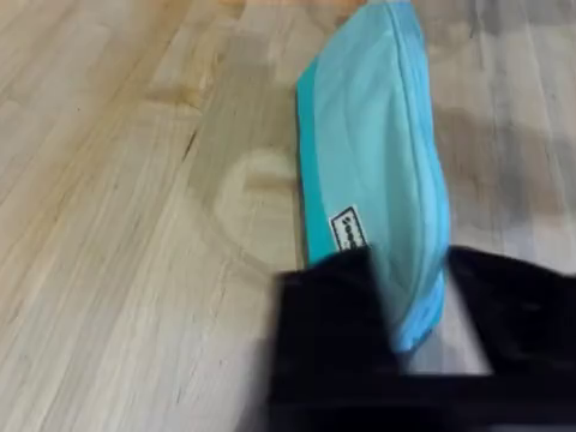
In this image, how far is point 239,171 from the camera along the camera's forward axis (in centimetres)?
30.4

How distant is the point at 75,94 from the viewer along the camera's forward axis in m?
0.326

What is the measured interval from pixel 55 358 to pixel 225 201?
12.8 centimetres

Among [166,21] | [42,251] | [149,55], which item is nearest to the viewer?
[42,251]

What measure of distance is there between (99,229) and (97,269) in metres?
0.027

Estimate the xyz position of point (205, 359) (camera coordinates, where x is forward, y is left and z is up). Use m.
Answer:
(0.235, 0.044, -0.076)

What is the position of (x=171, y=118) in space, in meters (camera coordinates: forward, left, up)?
(0.323, 0.084, 0.071)

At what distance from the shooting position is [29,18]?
14.36 inches

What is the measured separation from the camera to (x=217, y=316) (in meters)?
0.248

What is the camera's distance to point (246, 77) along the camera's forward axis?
13.99 inches

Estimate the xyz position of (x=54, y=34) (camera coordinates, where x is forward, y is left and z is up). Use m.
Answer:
(0.358, 0.184, 0.144)

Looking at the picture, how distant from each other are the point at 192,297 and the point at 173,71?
0.190 m

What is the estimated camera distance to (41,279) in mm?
250

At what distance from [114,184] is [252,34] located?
187 millimetres

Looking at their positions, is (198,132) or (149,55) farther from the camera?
(149,55)

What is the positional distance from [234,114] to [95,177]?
10.7 cm

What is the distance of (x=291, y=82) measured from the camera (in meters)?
0.357

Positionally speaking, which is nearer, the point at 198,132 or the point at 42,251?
the point at 42,251

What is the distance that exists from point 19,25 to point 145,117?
0.459 feet

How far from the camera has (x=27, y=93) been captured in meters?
0.322

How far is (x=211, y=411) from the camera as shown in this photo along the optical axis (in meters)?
0.222

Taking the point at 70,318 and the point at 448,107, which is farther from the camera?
the point at 448,107

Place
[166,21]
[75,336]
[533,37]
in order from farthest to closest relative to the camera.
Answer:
[533,37], [166,21], [75,336]
